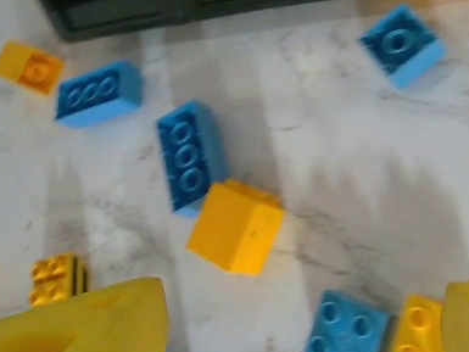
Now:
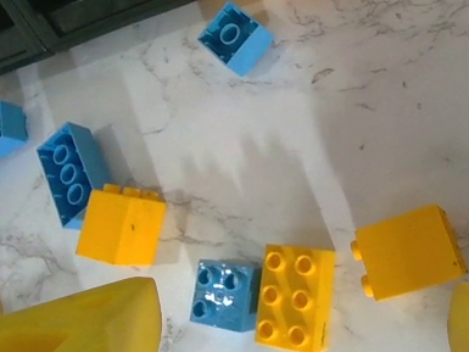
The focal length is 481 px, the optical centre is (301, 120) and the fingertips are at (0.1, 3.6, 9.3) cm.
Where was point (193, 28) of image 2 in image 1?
[343, 23]
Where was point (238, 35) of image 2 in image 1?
[409, 45]
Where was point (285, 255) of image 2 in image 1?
[432, 314]
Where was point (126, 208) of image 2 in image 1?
[250, 213]
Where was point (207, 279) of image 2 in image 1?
[333, 316]
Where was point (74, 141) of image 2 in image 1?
[197, 122]
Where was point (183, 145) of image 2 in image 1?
[314, 151]
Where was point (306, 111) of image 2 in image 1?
out of view
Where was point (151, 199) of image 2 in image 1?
[273, 205]
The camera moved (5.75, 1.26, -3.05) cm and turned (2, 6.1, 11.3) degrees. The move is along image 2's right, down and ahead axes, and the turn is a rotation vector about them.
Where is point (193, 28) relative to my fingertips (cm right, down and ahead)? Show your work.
In image 1: (343, 23)
Lens distortion: small
Corrected for the turn = (343, 23) rotated by (-2, -6.1, -11.3) degrees = (274, 39)
Shift in x = 274 - 193 = 81 px
Pixels from centre = 274 - 301 = -27 px
Depth = (focal length · move right - pixels from centre · move ahead) / shift = (481 · 5.75 - (-27) · (-3.05)) / 81 = (2765.75 - 82.35) / 81 = 2683.4 / 81 = 33.1 cm
Right of the camera = (x - centre x) · depth / focal length = (193 - 301) · 33.1 / 481 = -7.4 cm
Down from the camera = (y - centre y) · depth / focal length = (28 - 120) · 33.1 / 481 = -6.3 cm
Offset = (right, down, depth) - fingertips = (-7.4, -6.3, 33.1) - (0.1, 3.6, 9.3) = (-7.5, -9.9, 23.8) cm
Between the fingers? no
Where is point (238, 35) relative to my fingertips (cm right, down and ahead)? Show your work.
In image 1: (409, 45)
Lens distortion: small
Corrected for the turn = (409, 45) rotated by (-2, -6.1, -11.3) degrees = (341, 49)
Shift in x = 341 - 238 = 103 px
Pixels from centre = 341 - 301 = 40 px
Depth = (focal length · move right - pixels from centre · move ahead) / shift = (481 · 5.75 - 40 · (-3.05)) / 103 = (2765.75 - (-122)) / 103 = 2887.75 / 103 = 28.0 cm
Right of the camera = (x - centre x) · depth / focal length = (238 - 301) · 28.0 / 481 = -3.7 cm
Down from the camera = (y - centre y) · depth / focal length = (35 - 120) · 28.0 / 481 = -4.9 cm
Offset = (right, down, depth) - fingertips = (-3.7, -4.9, 28.0) - (0.1, 3.6, 9.3) = (-3.8, -8.5, 18.7) cm
Between the fingers? no
